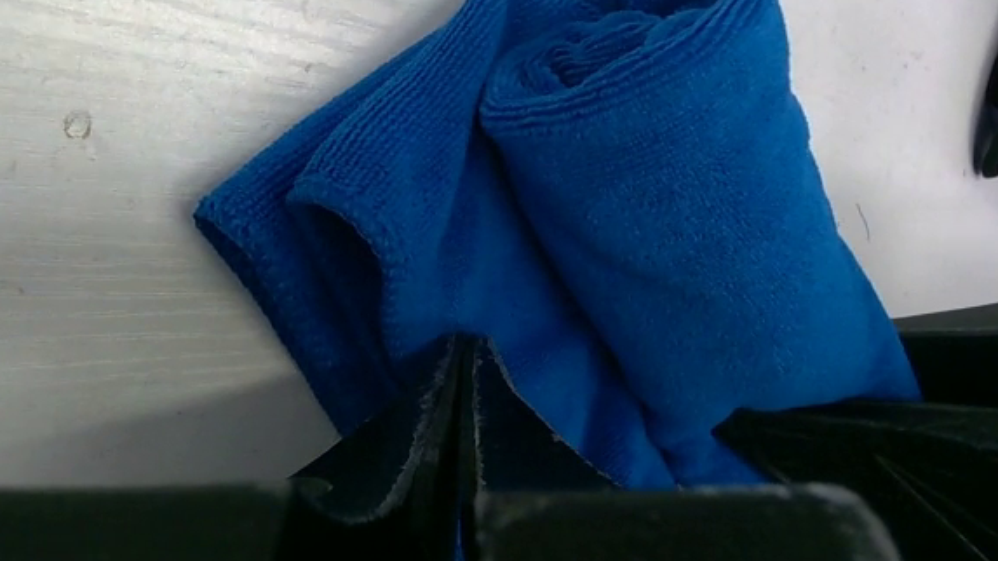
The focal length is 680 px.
sideways move to the royal blue towel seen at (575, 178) (centimeters; positive means left):
-2.2
forward gripper travel left to the royal blue towel (centimeters):
1.4
